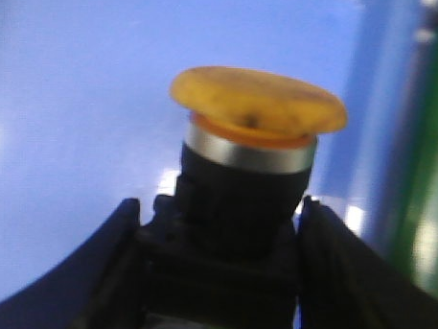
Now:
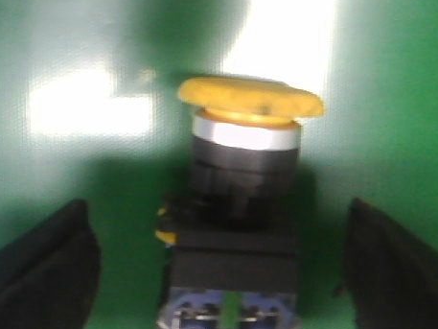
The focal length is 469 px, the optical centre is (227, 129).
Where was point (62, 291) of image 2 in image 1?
on the gripper
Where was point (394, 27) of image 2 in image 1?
out of view
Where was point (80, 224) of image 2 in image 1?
on the gripper
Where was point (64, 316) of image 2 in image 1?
on the gripper
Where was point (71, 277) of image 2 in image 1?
on the gripper
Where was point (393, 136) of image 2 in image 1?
out of view
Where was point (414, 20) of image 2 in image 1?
out of view
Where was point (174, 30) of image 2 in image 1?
out of view
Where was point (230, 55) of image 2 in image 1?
out of view
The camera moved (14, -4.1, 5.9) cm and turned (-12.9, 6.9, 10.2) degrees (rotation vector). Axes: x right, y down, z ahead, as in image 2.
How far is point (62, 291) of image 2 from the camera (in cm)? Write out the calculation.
Same point in image 1: it moves with the camera, so can't triangulate
Depth ~ 9.7 cm
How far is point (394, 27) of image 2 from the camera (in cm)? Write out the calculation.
Same point in image 1: out of view, so can't triangulate
Depth ~ 14.4 cm
